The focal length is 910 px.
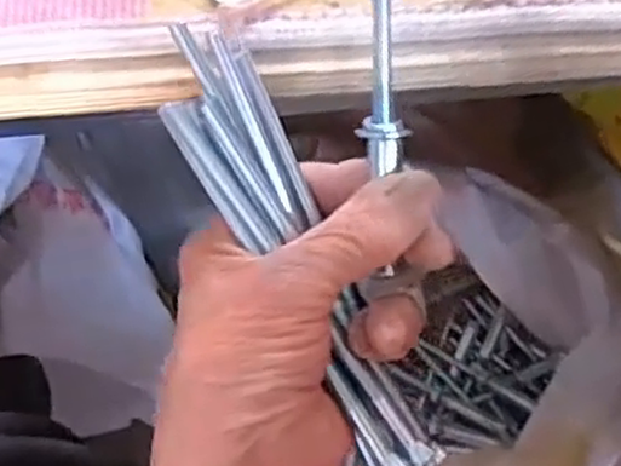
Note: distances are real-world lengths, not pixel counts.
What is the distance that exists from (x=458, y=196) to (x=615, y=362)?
15.0 cm

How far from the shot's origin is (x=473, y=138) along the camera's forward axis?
782mm

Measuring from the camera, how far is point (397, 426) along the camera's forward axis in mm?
309

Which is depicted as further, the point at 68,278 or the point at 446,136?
the point at 446,136

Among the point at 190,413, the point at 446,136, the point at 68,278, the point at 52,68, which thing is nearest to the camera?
the point at 190,413

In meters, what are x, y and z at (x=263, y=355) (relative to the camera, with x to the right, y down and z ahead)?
(-0.014, 0.036, 0.273)

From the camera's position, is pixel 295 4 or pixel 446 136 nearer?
pixel 295 4

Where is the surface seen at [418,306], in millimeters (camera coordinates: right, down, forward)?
(36, 24, 305)

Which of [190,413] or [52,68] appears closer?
[190,413]

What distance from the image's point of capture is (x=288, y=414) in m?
0.281

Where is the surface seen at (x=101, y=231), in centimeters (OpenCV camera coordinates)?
(-13.3, -0.1, 58.1)

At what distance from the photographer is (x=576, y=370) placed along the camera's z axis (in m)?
0.617

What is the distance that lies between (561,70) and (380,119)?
0.094m

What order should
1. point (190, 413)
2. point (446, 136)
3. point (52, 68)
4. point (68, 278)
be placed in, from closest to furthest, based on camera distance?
point (190, 413), point (52, 68), point (68, 278), point (446, 136)

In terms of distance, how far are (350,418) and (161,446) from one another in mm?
62

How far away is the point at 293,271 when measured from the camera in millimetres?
279

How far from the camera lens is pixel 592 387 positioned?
0.609 meters

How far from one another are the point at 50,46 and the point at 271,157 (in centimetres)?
10.2

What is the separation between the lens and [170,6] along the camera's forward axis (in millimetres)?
345

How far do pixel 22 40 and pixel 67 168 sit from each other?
271 millimetres

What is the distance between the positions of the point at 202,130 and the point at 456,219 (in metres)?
0.374

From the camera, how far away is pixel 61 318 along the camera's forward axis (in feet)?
1.864

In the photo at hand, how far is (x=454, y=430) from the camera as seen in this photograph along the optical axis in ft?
2.276
